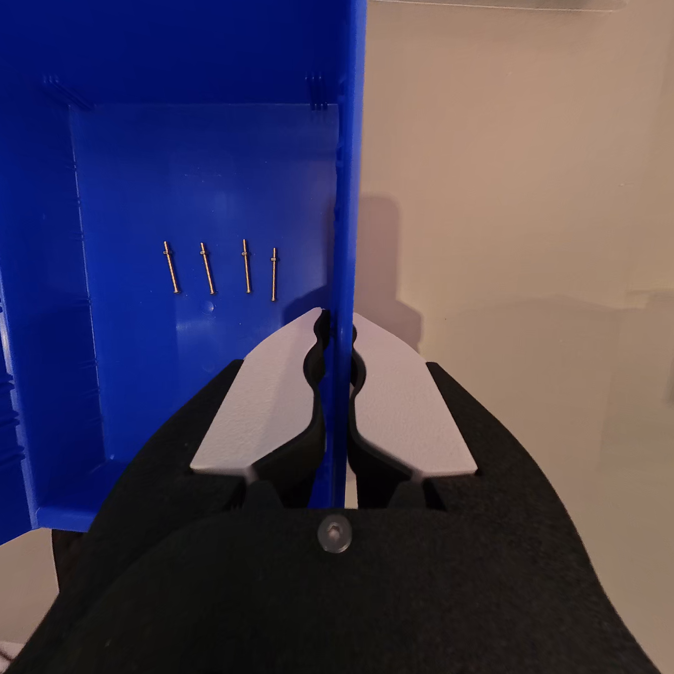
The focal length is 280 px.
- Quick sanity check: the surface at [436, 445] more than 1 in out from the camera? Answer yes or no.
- yes
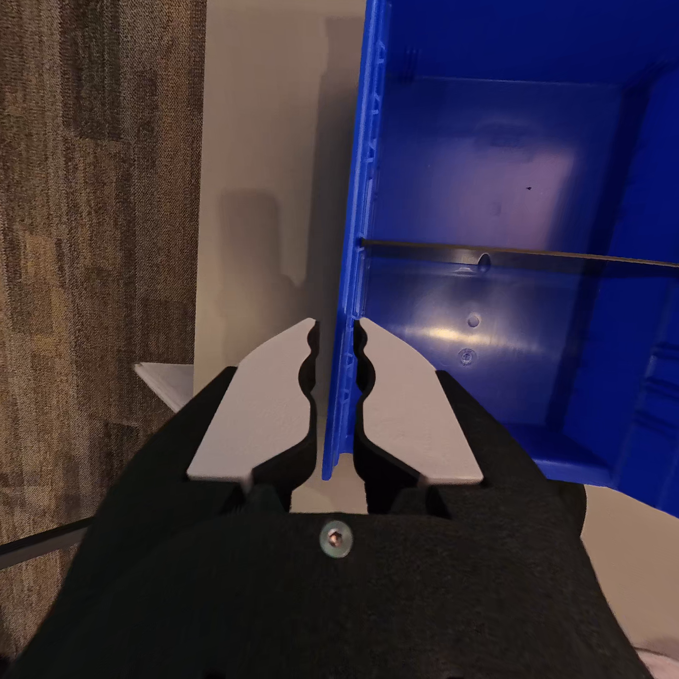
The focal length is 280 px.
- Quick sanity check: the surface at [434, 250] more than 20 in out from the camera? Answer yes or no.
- no
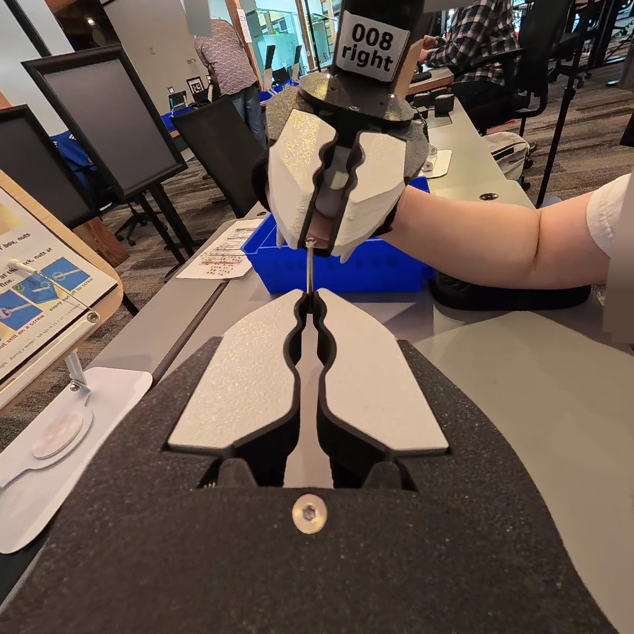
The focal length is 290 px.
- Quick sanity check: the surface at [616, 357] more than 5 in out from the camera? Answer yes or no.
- yes
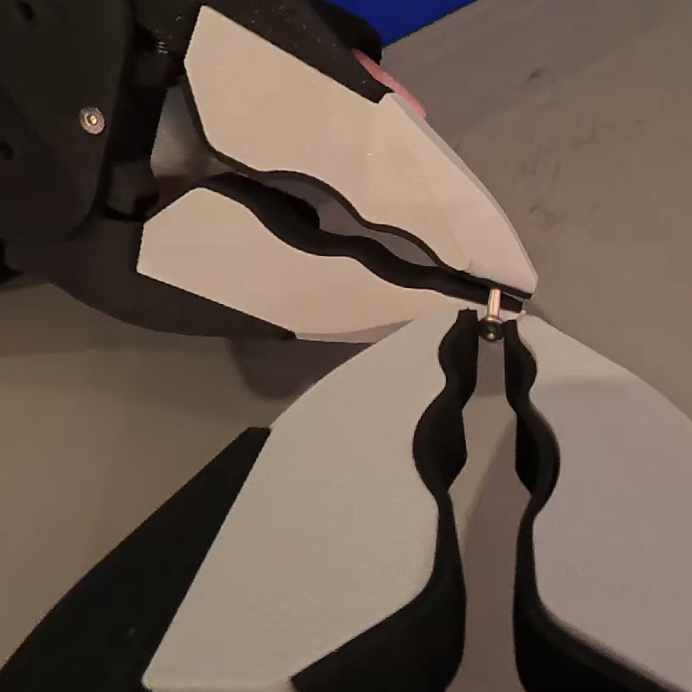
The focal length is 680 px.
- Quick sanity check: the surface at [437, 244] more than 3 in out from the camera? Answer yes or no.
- yes
